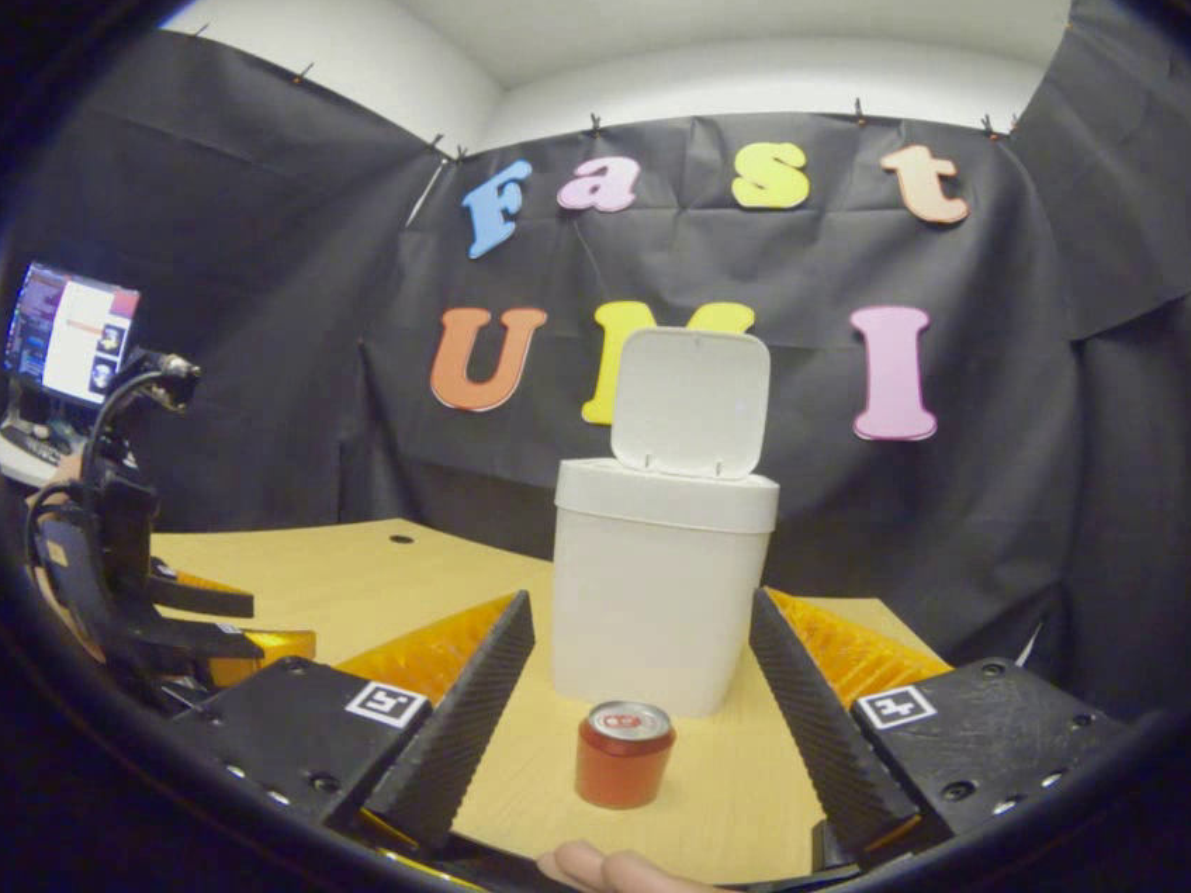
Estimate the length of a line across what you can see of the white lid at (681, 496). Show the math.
Real size ≈ 19.3 cm
Edge pixels: (556, 483), (774, 507)
Size in the image = sqrt((774 - 556)^2 + (507 - 483)^2) = 219 px
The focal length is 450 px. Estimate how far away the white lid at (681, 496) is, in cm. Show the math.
Depth = focal length * real size / size in the image = 450 * 19.3 / 219 = 39.7 cm
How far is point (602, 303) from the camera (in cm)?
102.3
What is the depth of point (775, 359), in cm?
89.0
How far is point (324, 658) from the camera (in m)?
0.319
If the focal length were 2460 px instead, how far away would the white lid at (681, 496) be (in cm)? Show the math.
Depth = focal length * real size / size in the image = 2460 * 19.3 / 219 = 216.8 cm
